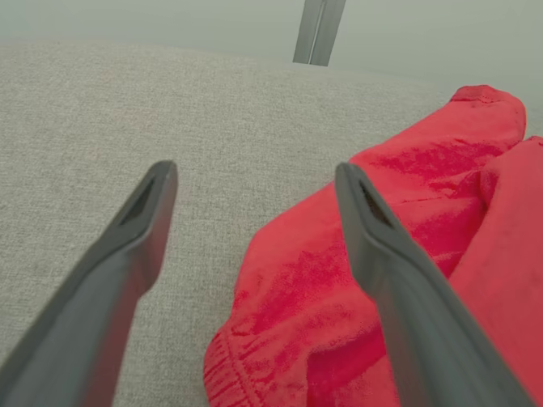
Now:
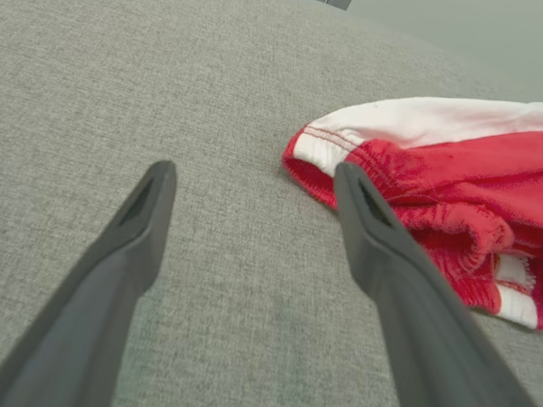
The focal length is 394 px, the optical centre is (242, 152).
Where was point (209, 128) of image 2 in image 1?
[256, 155]
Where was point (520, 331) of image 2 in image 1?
hidden
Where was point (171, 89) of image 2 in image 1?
[225, 136]
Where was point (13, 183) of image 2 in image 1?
hidden
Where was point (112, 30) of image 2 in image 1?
[174, 109]
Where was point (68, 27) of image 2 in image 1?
[147, 112]
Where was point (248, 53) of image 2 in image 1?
[266, 107]
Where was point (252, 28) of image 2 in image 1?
[264, 90]
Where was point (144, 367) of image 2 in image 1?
hidden
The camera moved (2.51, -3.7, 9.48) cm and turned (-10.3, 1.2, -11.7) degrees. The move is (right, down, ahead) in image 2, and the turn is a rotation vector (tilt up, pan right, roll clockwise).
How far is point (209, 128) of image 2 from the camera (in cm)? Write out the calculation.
In image 1: (256, 155)
Lens distortion: small
Without the rotation = (256, 155) rotated by (10.3, -1.2, 11.7) degrees = (254, 86)
Disparity in x = 254 - 209 = 45 px
Pixels from centre = 254 - 242 = 12 px
Depth = (focal length * move right - pixels from centre * move ahead) / disparity = (394 * 2.51 - 12 * 9.48) / 45 = (988.94 - 113.76) / 45 = 875.18 / 45 = 19.4 cm
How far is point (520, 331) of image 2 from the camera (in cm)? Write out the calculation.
In image 1: hidden, so can't triangulate
Depth by eye: about 16.8 cm
